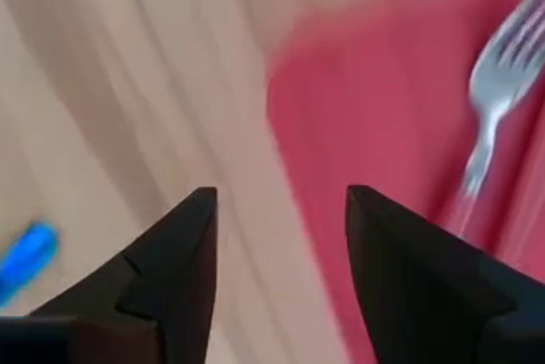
Operator: On which side, left or right, of the fingers is the fork?
1: right 2: left
Robot: 1
Operator: What's the forward offset of the fork from the fingertips along the tool axis?
1: 67.9 centimetres 2: 37.2 centimetres 3: 11.2 centimetres 4: 20.4 centimetres
Robot: 3
